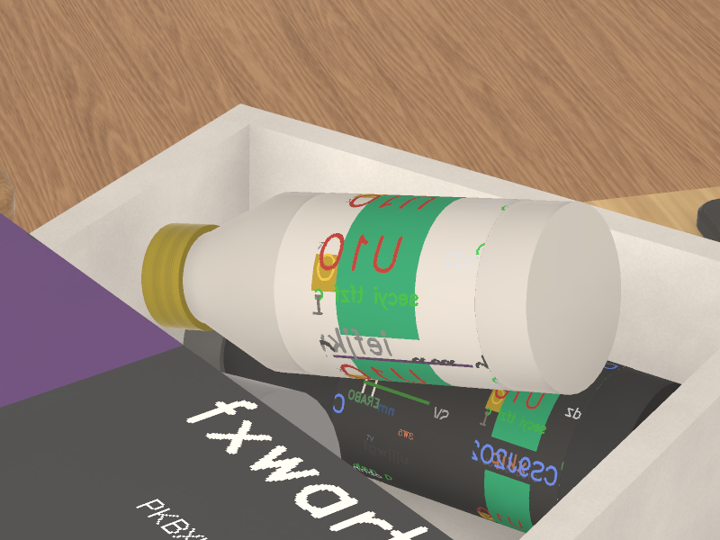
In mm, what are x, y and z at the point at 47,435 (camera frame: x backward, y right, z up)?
(-420, -47, -25)

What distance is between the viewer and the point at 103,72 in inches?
125.15

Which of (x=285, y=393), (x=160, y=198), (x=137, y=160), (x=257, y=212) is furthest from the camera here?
(x=137, y=160)

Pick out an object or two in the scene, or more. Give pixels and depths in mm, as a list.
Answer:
- bottle [400,288]: 727 mm

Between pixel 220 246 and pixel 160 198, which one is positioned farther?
pixel 160 198

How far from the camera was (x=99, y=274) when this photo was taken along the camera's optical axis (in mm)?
808

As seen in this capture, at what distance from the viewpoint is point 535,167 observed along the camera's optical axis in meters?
2.99

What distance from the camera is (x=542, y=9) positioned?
11.075 ft

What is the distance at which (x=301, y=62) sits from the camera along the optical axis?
3218mm

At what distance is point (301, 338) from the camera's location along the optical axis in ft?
2.46

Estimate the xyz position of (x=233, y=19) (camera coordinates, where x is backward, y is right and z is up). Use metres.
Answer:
(-3.324, -0.149, 0.296)

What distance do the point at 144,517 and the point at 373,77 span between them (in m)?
2.80

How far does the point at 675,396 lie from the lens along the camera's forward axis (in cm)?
72.0

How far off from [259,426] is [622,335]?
0.40m

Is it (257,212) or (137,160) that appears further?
(137,160)

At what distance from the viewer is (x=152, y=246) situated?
787 mm

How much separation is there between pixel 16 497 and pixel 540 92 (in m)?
2.78

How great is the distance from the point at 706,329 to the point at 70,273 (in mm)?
364
